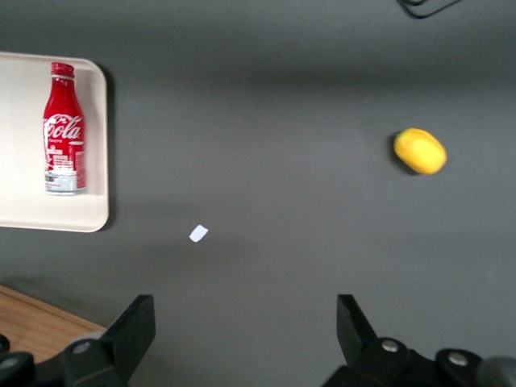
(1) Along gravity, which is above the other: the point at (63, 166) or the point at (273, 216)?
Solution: The point at (63, 166)
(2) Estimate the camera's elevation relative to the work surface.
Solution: 50.2 cm
